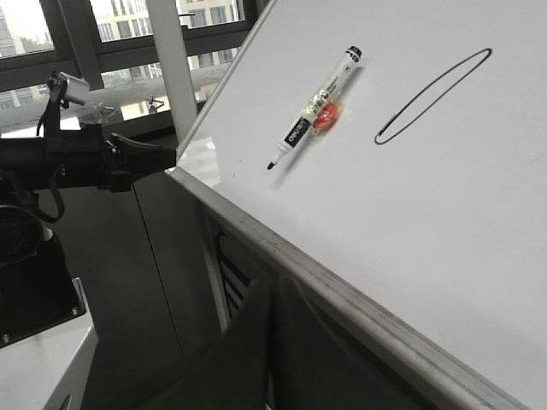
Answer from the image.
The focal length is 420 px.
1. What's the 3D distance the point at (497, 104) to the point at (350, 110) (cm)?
13cm
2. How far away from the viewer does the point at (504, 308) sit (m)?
0.22m
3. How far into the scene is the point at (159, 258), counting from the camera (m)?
1.17m
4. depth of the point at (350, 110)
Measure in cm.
39cm
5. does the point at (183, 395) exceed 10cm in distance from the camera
No
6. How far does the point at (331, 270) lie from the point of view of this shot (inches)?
12in
